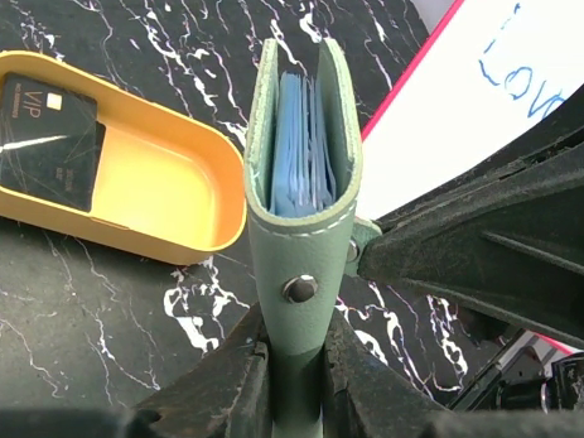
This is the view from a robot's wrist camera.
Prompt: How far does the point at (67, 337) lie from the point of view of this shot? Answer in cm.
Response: 34.1 cm.

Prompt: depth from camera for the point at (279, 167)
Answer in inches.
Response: 4.1 in.

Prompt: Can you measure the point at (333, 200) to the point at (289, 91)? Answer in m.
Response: 0.032 m.

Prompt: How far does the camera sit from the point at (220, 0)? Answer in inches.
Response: 21.2 in.

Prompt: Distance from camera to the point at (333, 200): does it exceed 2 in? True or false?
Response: True.

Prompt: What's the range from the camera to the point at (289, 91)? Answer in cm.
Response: 12.0 cm.

